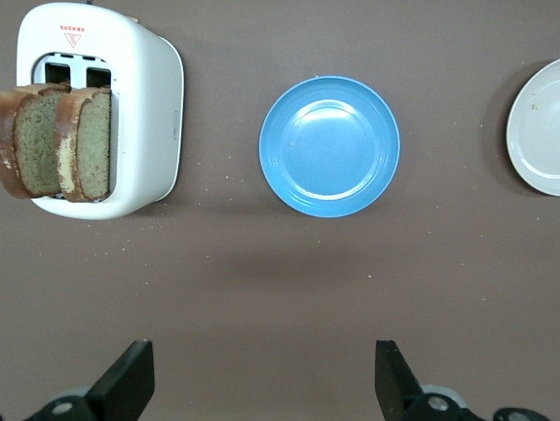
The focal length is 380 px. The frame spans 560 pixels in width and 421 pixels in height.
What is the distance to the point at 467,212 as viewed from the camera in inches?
22.36

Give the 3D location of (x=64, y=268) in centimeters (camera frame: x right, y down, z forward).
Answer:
(-33.8, 9.1, 60.0)

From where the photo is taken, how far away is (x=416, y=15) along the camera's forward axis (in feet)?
1.671

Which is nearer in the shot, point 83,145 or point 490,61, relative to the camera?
point 83,145

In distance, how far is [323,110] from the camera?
53.3 centimetres

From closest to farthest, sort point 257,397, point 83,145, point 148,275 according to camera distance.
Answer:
point 83,145, point 148,275, point 257,397

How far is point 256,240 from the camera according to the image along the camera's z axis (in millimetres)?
584

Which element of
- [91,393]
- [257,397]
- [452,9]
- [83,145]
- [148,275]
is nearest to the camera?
[91,393]

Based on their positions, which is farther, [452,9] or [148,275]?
[148,275]

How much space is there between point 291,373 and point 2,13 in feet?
2.242

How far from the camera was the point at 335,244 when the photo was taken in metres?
0.583

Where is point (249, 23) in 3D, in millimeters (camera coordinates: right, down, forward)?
(-41, -257, 516)

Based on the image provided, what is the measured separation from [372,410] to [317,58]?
0.581 metres

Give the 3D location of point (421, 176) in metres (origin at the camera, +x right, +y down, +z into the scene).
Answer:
(0.211, -0.050, 0.557)

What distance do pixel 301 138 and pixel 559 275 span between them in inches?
18.34

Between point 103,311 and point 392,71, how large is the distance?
1.896 ft

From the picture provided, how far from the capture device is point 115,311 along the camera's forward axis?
24.18 inches

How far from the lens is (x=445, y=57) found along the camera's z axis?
52.0 centimetres

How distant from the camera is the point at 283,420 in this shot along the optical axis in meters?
0.653

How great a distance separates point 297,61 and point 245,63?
0.238ft

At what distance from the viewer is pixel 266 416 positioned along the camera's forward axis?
2.139 ft

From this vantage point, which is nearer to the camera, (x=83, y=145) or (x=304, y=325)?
(x=83, y=145)

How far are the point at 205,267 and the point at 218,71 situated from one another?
29.4 centimetres
